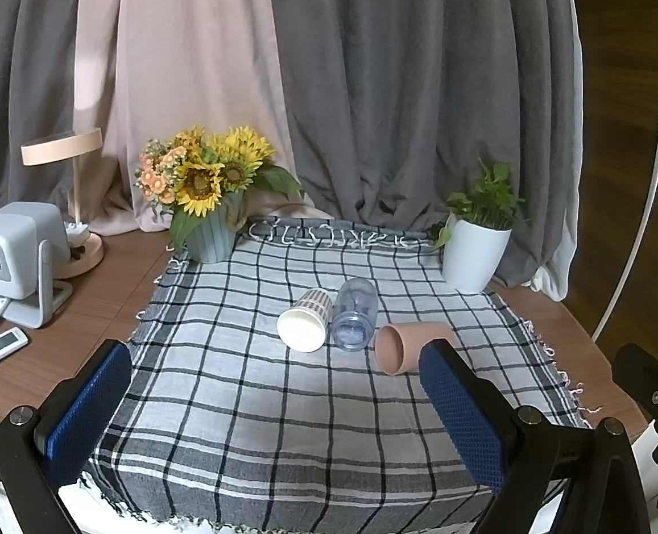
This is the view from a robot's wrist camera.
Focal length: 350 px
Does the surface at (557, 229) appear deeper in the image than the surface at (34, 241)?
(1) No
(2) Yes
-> (2) Yes
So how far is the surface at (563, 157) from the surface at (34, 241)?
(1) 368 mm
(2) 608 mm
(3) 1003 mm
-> (3) 1003 mm
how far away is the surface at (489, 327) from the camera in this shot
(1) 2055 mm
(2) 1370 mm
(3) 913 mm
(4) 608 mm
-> (4) 608 mm
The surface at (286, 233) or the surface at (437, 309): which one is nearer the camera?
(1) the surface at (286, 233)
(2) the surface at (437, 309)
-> (2) the surface at (437, 309)
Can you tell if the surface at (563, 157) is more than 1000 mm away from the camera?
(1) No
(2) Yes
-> (1) No
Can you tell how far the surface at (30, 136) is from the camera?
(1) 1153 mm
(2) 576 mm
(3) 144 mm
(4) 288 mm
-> (2) 576 mm
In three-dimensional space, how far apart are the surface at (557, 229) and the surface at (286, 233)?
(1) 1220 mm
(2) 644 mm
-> (2) 644 mm
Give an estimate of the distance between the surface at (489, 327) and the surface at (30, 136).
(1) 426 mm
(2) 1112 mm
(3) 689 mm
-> (2) 1112 mm
